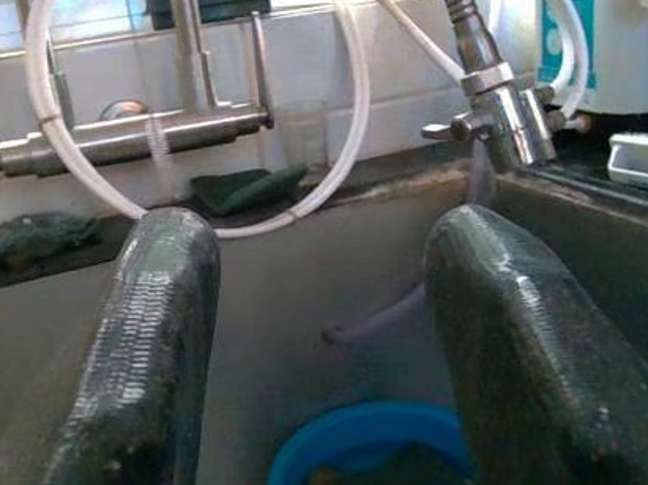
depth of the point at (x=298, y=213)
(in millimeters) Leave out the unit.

417

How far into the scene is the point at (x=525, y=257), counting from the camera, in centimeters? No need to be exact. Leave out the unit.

8

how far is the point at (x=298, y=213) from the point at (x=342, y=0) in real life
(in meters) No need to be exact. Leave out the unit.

0.17

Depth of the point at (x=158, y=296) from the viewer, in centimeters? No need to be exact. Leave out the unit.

7

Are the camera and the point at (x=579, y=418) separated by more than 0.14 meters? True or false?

False.

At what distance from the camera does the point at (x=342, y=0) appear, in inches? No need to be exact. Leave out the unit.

18

